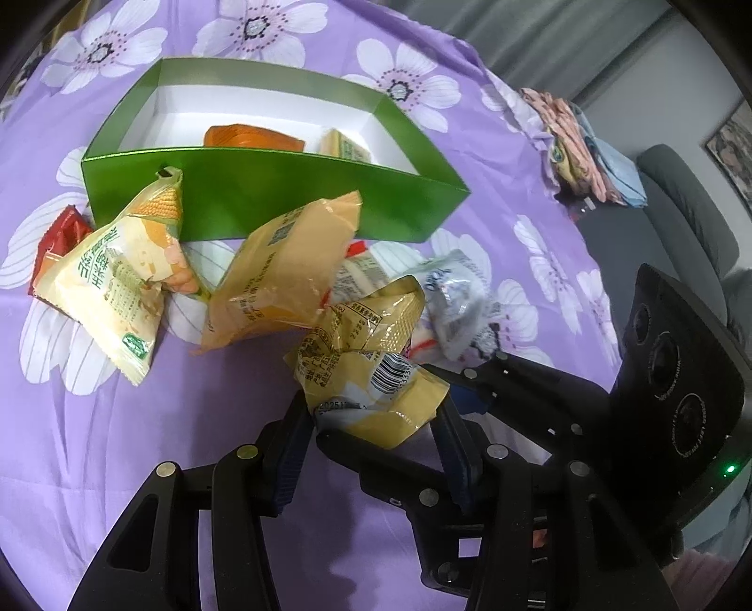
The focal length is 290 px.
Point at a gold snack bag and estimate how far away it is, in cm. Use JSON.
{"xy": [364, 389], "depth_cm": 9.9}
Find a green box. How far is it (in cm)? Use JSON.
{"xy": [233, 189], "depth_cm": 13.2}
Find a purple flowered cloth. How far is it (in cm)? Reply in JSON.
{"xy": [552, 308], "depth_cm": 35.7}
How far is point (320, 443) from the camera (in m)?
0.100
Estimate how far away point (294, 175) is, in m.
0.141
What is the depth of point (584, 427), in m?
0.099
